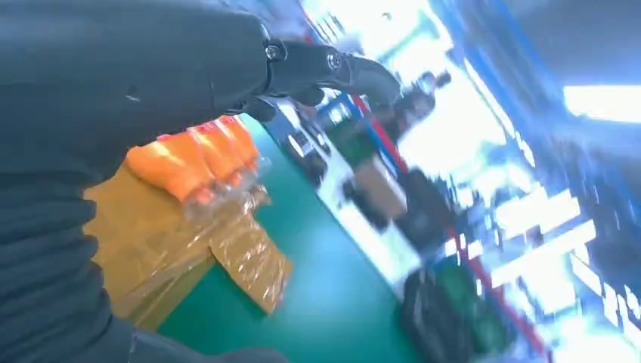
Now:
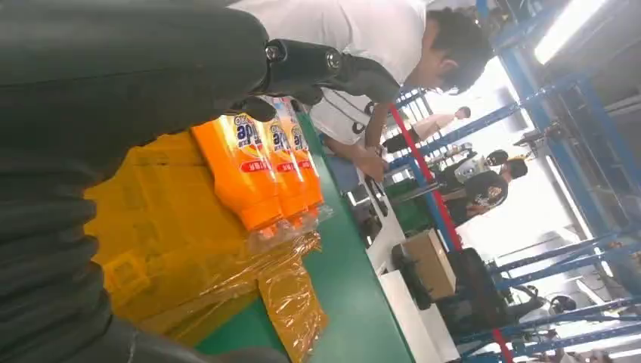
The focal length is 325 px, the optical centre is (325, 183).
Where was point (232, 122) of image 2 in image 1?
hidden
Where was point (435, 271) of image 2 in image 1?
[386, 195]
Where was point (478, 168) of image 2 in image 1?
[408, 90]
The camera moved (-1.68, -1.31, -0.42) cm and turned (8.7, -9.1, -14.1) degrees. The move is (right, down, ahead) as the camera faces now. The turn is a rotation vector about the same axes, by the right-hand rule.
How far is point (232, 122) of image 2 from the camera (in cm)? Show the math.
In image 1: hidden, so can't triangulate
Estimated depth ≈ 41.1 cm
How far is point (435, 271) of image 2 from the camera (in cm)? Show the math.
In image 1: (386, 195)
Lens distortion: small
With the camera's turn undone = (386, 195) rotated by (-8.7, 9.1, 14.1) degrees = (432, 269)
Disparity in x = 432 − 435 = -3 px, too small to triangulate
Estimated depth ≈ 101.9 cm
